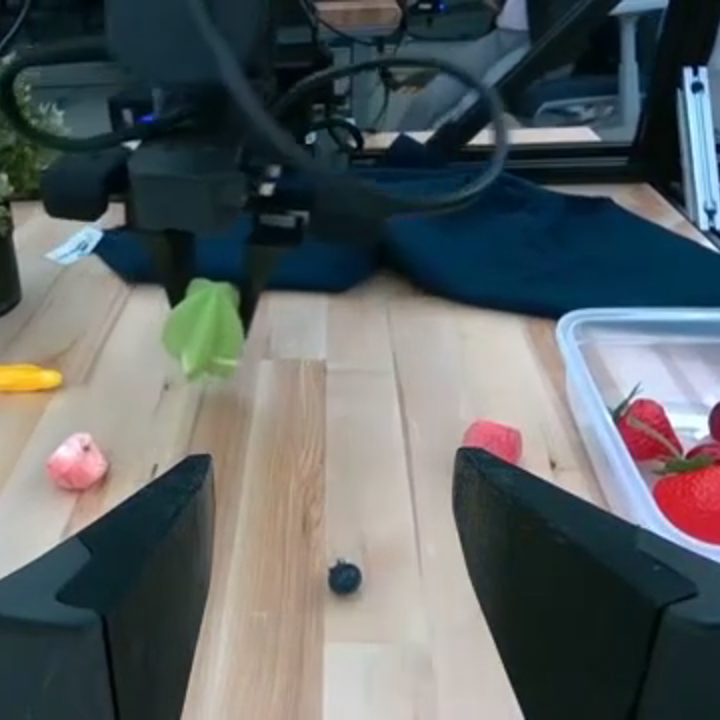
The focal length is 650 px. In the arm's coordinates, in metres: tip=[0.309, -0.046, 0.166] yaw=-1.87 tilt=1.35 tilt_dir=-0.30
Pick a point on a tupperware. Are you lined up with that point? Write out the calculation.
Tupperware: at (701, 357)
Going straight down, the gripper lands: below the picture
Error right in the picture ≈ 0.254 m
Error up in the picture ≈ 0.257 m
Picture right, in the arm's axes = (cos(yaw), sin(yaw)) = (cos(-1.87), sin(-1.87)) = (-0.295, -0.956)
Picture up, in the arm's axes = (-sin(yaw), cos(yaw)) = (0.956, -0.295)
Move = error right · picture right + error up · picture up = 0.254 · (-0.295, -0.956) + 0.257 · (0.956, -0.295) = (0.171, -0.319) m
New position = tip + move = (0.309, -0.046) + (0.171, -0.319) = (0.480, -0.365) m
Length of the move = √(0.171² + (-0.319)²) = 0.362 m
Lined up (within 0.02 m)? 0.362 ≥ 0.02, so no
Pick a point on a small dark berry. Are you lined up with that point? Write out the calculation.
Small dark berry: at (341, 577)
Going straight down, the gripper lands: below the picture
Error right in the picture ≈ 0.018 m
Error up in the picture ≈ 0.112 m
Picture right, in the arm's axes = (cos(yaw), sin(yaw)) = (cos(-1.87), sin(-1.87)) = (-0.295, -0.956)
Picture up, in the arm's axes = (-sin(yaw), cos(yaw)) = (0.956, -0.295)
Move = error right · picture right + error up · picture up = 0.018 · (-0.295, -0.956) + 0.112 · (0.956, -0.295) = (0.102, -0.050) m
New position = tip + move = (0.309, -0.046) + (0.102, -0.050) = (0.411, -0.096) m
Length of the move = √(0.102² + (-0.050)²) = 0.114 m
Lined up (within 0.02 m)? 0.114 ≥ 0.02, so no
